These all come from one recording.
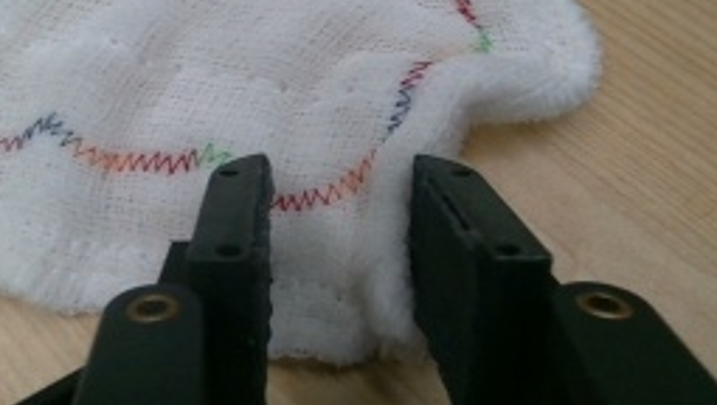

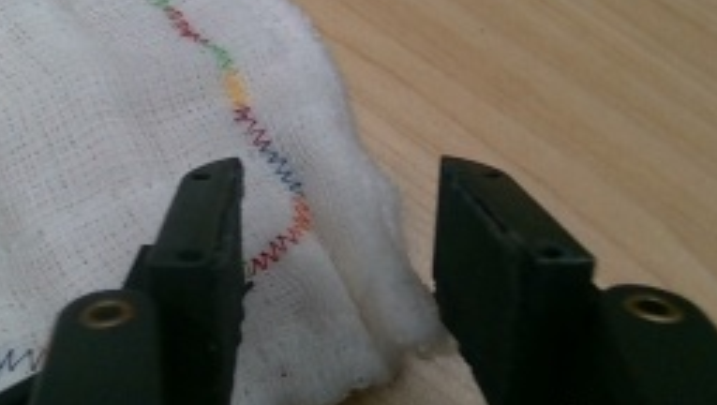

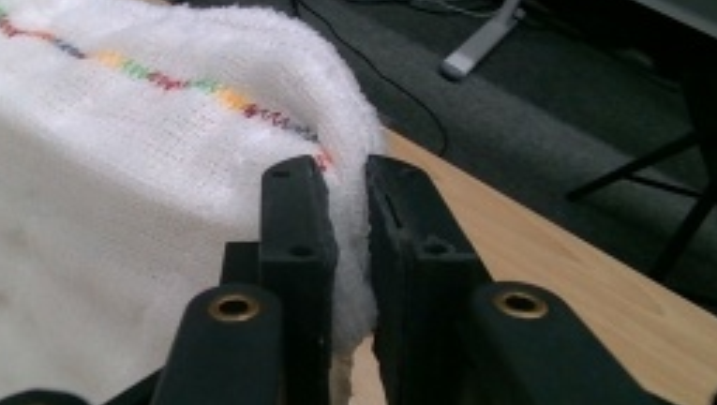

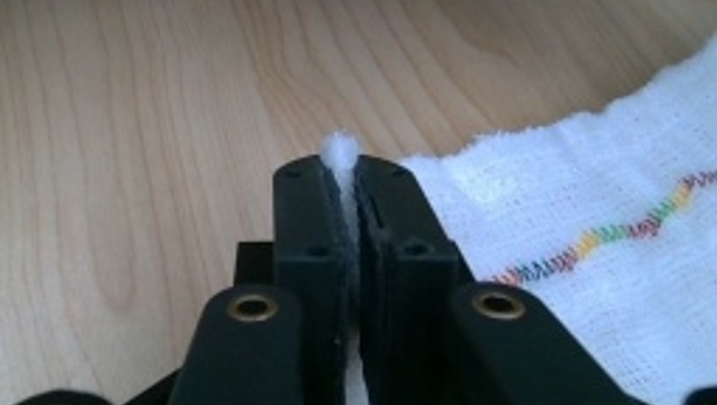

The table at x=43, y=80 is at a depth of 15 cm.
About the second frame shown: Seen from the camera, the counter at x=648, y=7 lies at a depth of 17 cm.
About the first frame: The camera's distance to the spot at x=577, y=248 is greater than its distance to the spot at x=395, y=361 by 2 cm.
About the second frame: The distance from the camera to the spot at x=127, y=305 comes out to 7 cm.
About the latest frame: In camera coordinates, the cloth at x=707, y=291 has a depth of 16 cm.
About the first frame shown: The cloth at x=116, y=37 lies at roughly 11 cm from the camera.
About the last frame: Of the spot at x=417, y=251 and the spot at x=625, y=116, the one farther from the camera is the spot at x=625, y=116.
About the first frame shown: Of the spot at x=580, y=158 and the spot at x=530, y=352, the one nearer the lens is the spot at x=530, y=352.
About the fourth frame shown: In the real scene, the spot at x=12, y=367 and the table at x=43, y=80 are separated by 7 cm, point to point.
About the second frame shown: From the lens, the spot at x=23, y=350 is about 9 cm away.
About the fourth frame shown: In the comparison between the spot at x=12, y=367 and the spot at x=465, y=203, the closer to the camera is the spot at x=12, y=367.
